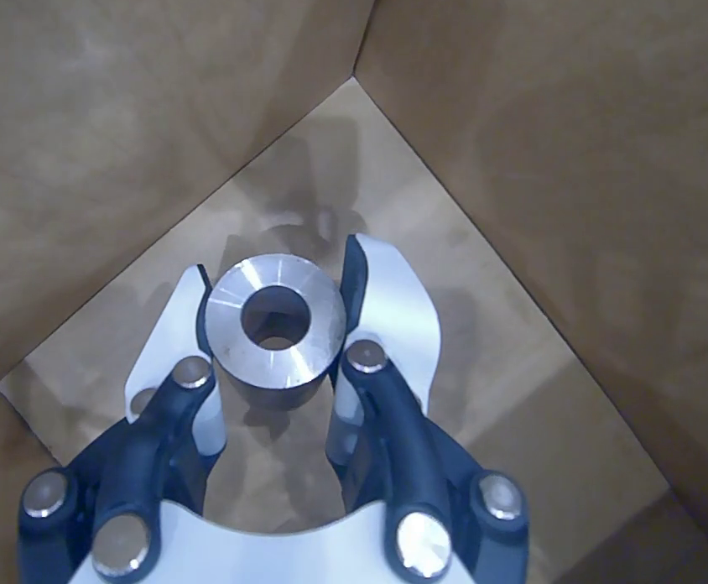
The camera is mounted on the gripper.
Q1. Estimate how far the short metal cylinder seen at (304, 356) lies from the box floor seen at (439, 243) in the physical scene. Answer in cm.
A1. My estimate is 11.3cm.

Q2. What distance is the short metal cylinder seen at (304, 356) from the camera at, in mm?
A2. About 103mm from the camera.

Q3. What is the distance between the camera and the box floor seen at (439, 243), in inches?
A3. Roughly 7.8in from the viewpoint.

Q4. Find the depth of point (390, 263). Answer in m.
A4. That's 0.110m.

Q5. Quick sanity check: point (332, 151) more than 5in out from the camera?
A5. yes

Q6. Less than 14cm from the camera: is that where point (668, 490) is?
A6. no

